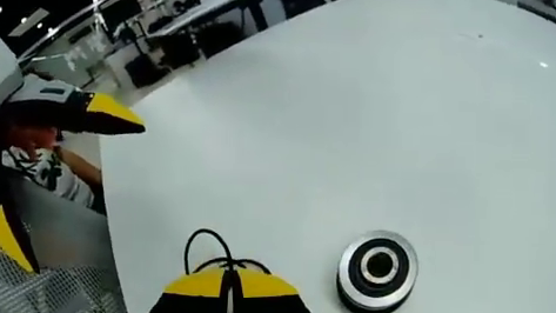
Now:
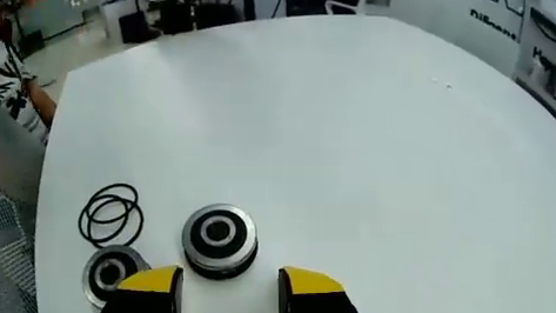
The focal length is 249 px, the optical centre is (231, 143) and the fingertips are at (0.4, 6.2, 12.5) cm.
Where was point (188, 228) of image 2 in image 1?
[345, 266]
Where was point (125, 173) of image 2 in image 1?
[201, 220]
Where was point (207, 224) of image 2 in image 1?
[367, 258]
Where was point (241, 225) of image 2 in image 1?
[403, 255]
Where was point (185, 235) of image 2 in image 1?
[341, 275]
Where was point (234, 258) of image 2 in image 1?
[397, 293]
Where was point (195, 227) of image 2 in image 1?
[353, 264]
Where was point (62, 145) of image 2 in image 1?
[123, 210]
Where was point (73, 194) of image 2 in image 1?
[158, 259]
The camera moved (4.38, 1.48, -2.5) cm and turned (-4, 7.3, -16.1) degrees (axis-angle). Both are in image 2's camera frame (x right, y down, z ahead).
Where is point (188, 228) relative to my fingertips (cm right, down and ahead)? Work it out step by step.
In image 1: (345, 266)
Lens distortion: too large to triangulate
Estimated depth ~ 13.4 cm
Right of the camera ~ -2.4 cm
Down from the camera ~ 4.8 cm
Offset = (right, down, depth) - fingertips = (-2.4, 4.8, 13.4) - (0.4, 6.2, 12.5) = (-2.8, -1.4, 0.9) cm
If I closed now, would that point be between the fingertips? maybe
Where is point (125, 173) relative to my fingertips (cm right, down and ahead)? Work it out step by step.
In image 1: (201, 220)
Lens distortion: too large to triangulate
Estimated depth ~ 19.7 cm
Right of the camera ~ -9.0 cm
Down from the camera ~ 2.5 cm
Offset = (right, down, depth) - fingertips = (-9.0, 2.5, 19.7) - (0.4, 6.2, 12.5) = (-9.4, -3.7, 7.2) cm
If I closed now, would that point be between the fingertips? no
